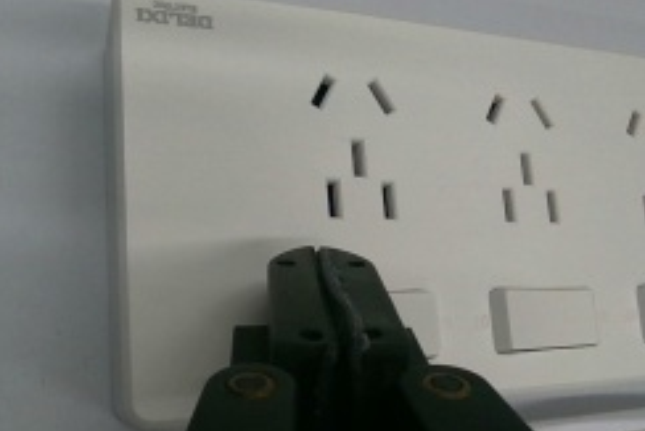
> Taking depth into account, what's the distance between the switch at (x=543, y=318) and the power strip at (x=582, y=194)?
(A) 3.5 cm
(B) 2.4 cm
(A) 3.5 cm
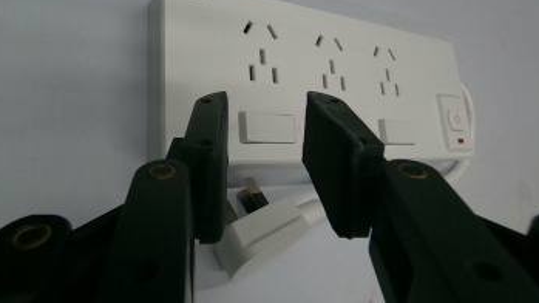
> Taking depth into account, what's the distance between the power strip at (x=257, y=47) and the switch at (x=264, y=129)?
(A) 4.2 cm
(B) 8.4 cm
(A) 4.2 cm
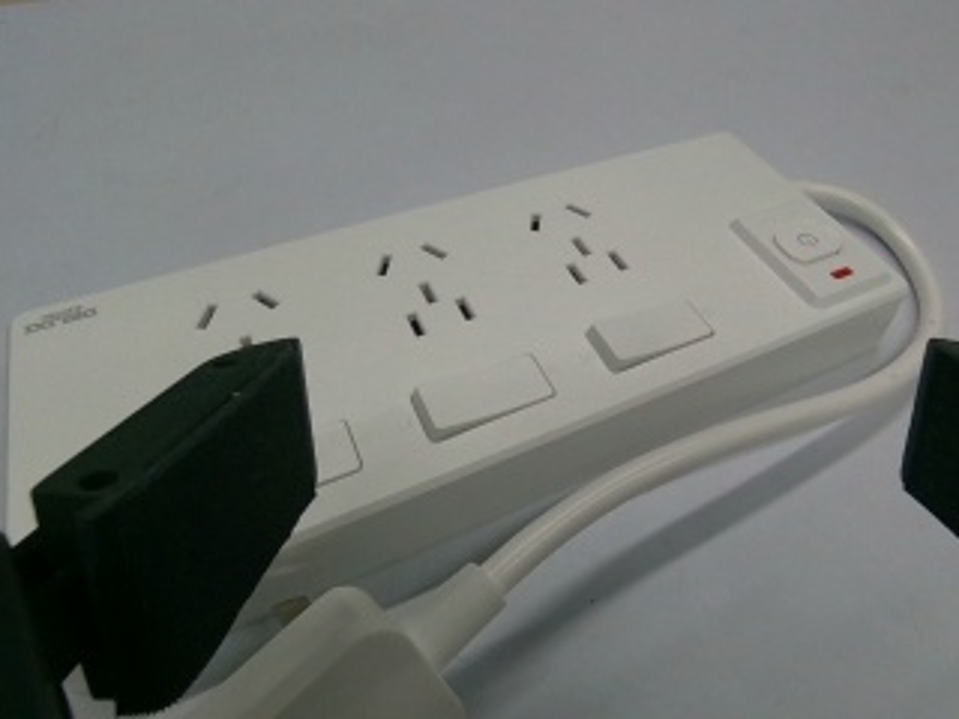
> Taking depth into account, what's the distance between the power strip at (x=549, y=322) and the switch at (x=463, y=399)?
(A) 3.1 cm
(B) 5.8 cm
(A) 3.1 cm
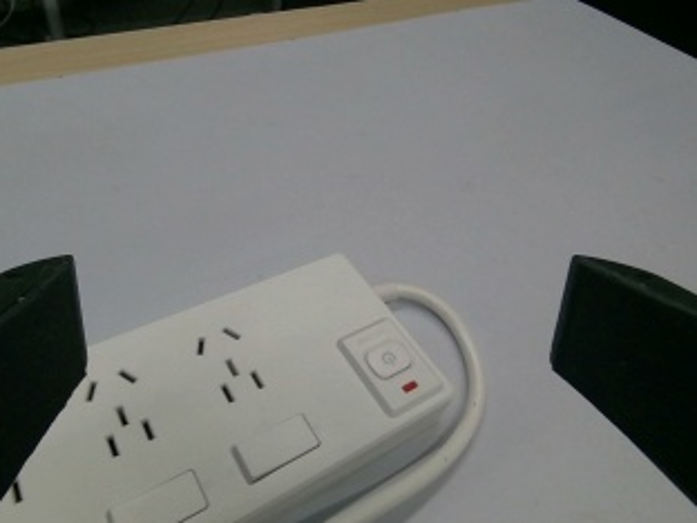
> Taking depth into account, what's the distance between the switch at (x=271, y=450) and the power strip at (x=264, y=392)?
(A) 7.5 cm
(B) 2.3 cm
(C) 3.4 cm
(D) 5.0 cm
(B) 2.3 cm
